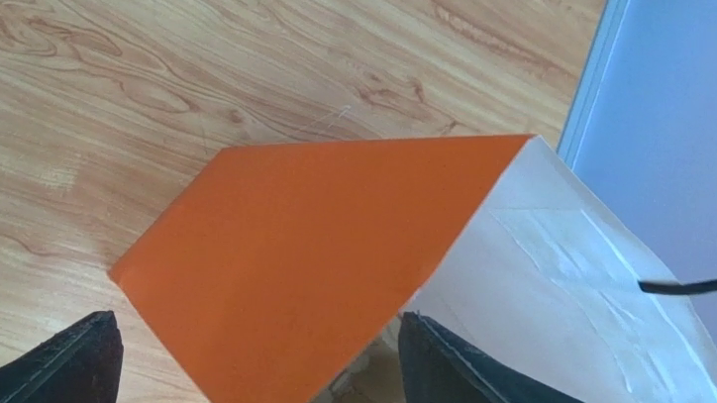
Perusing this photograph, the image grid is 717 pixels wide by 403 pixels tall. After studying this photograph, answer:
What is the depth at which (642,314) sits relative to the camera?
0.237m

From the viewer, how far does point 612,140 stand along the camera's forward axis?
598mm

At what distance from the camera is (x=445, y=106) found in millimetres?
493

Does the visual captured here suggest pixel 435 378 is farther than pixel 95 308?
No

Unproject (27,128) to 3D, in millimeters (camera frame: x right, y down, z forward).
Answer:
(-190, -43, 348)

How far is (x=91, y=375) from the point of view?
0.374 feet

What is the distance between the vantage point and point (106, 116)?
370 mm

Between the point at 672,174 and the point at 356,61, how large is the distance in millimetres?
271

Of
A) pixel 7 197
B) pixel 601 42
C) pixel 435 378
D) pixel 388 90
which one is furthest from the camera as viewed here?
pixel 601 42

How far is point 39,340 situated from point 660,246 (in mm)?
456

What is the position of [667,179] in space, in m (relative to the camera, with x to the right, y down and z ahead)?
(0.239, -0.015, 0.542)

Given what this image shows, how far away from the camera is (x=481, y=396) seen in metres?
0.095

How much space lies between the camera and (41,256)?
35.3 cm

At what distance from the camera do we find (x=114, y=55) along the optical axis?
37.1 centimetres

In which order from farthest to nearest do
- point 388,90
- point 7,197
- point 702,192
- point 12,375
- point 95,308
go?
1. point 702,192
2. point 388,90
3. point 95,308
4. point 7,197
5. point 12,375

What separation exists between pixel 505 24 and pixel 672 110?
0.161 metres

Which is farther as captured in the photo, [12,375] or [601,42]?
[601,42]

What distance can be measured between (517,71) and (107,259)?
34.1 cm

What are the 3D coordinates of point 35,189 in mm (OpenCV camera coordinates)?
(-188, -8, 351)

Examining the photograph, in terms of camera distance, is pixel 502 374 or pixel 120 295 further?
pixel 120 295

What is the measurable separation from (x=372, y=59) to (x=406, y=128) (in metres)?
0.055

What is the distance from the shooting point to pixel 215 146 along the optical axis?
40.5cm

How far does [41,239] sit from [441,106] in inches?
11.66
